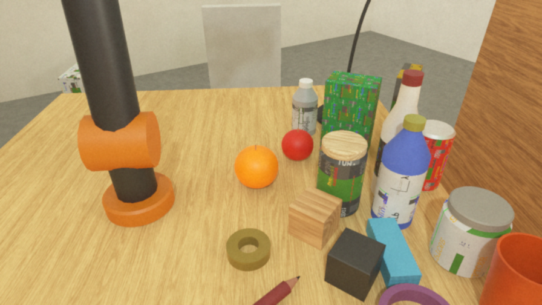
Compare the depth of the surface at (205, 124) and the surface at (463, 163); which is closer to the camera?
the surface at (205, 124)
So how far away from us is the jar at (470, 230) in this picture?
44.3 cm
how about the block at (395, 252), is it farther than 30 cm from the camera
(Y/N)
Y
